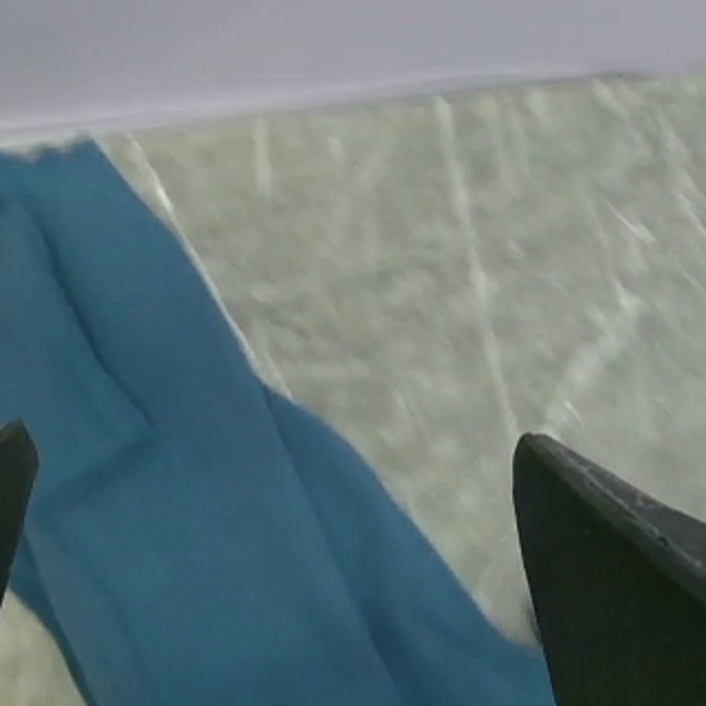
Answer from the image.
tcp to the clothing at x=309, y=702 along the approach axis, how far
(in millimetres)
56 millimetres
